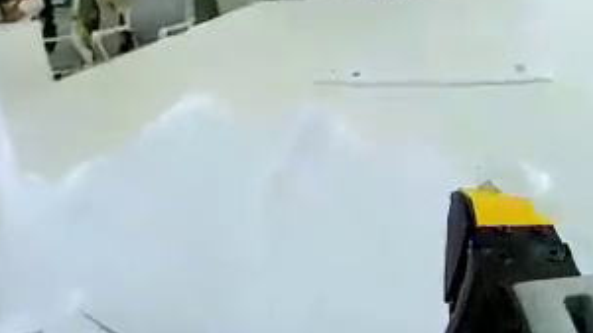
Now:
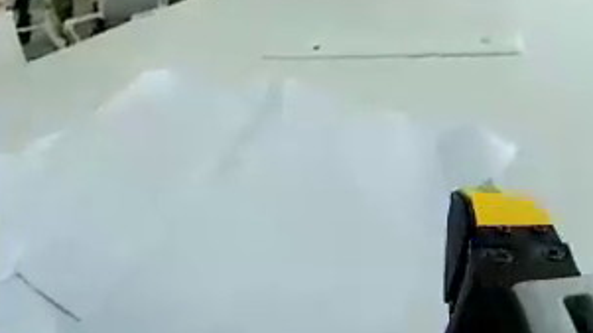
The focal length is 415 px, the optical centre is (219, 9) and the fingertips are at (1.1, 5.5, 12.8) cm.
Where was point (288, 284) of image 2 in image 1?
[337, 312]
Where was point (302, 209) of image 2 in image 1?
[346, 240]
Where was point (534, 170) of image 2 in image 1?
[564, 199]
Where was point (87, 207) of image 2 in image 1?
[136, 238]
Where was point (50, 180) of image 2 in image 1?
[91, 206]
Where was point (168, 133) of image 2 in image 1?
[210, 161]
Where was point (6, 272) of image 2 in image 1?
[67, 304]
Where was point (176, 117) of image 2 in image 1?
[215, 144]
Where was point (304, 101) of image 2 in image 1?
[341, 129]
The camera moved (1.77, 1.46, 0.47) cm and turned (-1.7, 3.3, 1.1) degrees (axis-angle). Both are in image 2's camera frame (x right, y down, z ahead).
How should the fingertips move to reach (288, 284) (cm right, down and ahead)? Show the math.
Match in image 1: (337, 312)
Lens distortion: too large to triangulate
Depth by eye ≈ 15.9 cm
Right of the camera ≈ 3.2 cm
Down from the camera ≈ 12.7 cm
Offset = (right, down, depth) − fingertips = (3.2, 12.7, 15.9) − (1.1, 5.5, 12.8) = (2.1, 7.2, 3.1) cm
If I closed now, would that point be between the fingertips? no
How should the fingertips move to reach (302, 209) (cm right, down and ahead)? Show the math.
Match in image 1: (346, 240)
Lens distortion: too large to triangulate
Depth by eye ≈ 21.4 cm
Right of the camera ≈ 4.7 cm
Down from the camera ≈ 11.4 cm
Offset = (right, down, depth) − fingertips = (4.7, 11.4, 21.4) − (1.1, 5.5, 12.8) = (3.6, 5.9, 8.6) cm
If I closed now, would that point be between the fingertips? no
